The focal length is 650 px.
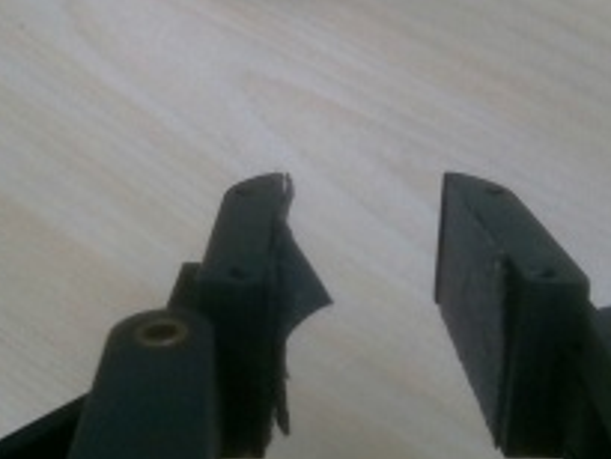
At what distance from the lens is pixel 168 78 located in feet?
0.618

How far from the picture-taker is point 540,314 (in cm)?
7.5

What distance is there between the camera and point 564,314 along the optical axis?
7.5cm

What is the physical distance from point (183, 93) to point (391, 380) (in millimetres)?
99

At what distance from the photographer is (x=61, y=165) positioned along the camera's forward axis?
0.186 m

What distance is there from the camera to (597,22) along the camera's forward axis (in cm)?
18.2

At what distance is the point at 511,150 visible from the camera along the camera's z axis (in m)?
0.177

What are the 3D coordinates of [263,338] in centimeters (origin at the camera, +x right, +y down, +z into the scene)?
(-0.5, 1.3, 7.7)

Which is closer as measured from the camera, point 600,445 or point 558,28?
point 600,445

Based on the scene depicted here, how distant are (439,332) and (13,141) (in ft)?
0.435

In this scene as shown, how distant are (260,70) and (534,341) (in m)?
0.132

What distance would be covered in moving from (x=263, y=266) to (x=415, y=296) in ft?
0.328

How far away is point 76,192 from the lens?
184 millimetres

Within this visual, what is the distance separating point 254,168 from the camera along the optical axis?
18.1 centimetres

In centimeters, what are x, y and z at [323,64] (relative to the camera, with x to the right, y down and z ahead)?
(0.5, -4.8, 18.5)

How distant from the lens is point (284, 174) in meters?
0.180

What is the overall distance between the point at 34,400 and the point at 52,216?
0.050 meters

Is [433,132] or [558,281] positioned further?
[433,132]

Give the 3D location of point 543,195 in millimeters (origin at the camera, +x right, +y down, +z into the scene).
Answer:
(64, -9, 174)

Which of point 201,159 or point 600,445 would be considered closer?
point 600,445
